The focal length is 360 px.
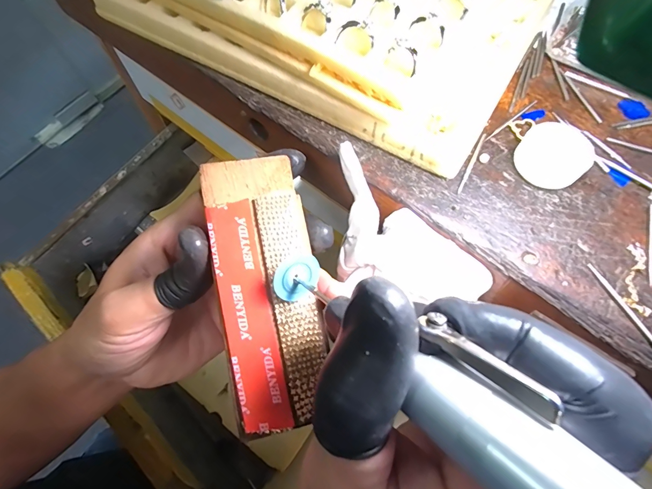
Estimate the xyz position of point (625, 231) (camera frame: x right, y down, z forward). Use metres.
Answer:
(0.142, -0.006, 0.170)

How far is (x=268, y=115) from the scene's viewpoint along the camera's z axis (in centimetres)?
20.7

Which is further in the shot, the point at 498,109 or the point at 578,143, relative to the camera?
the point at 498,109

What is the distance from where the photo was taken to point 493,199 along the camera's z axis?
0.589ft

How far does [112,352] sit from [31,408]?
12.9 cm

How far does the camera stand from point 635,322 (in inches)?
5.97

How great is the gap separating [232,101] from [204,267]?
4.57 inches

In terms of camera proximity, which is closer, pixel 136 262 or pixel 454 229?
pixel 454 229

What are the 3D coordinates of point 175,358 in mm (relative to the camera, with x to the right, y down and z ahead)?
(-90, 69, 215)

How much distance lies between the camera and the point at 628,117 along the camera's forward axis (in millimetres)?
198

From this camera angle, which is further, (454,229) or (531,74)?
(531,74)

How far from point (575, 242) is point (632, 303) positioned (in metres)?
0.033

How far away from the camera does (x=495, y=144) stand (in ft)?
0.635

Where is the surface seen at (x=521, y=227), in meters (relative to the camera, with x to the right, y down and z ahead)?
(0.094, -0.008, 0.173)

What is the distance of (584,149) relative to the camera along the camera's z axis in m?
0.175

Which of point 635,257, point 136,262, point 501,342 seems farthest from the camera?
point 136,262

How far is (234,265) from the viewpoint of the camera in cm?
16.2

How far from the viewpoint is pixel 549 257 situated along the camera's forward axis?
16.6cm

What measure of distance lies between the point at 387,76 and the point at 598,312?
0.465 feet

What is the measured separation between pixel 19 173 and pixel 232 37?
1.501 metres

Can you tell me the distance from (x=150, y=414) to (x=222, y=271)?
267mm

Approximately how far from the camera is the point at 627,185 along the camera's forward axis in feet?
0.591

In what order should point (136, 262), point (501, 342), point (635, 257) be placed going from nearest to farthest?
point (501, 342)
point (635, 257)
point (136, 262)
